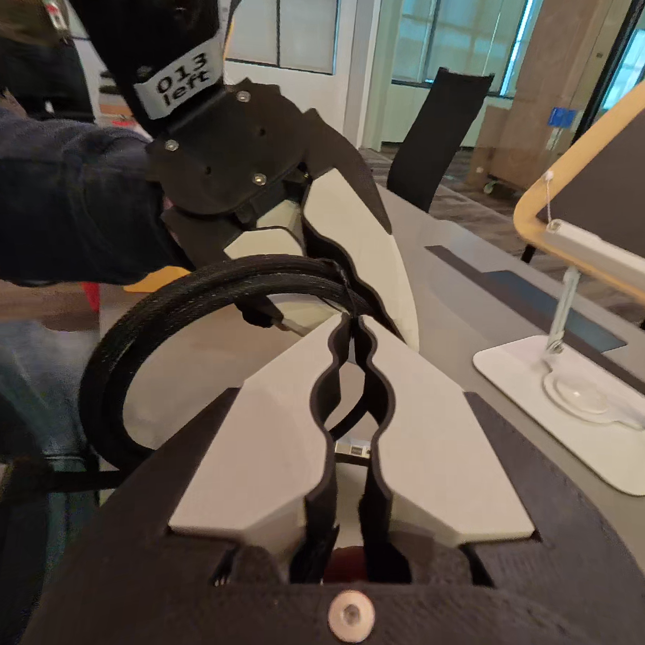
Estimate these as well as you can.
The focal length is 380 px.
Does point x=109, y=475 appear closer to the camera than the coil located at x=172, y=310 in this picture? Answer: no
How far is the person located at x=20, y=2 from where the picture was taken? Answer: 182.2 centimetres
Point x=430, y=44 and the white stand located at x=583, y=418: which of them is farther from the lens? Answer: point x=430, y=44
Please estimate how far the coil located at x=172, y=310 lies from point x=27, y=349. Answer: 40.3 centimetres
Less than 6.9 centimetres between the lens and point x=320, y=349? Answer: no
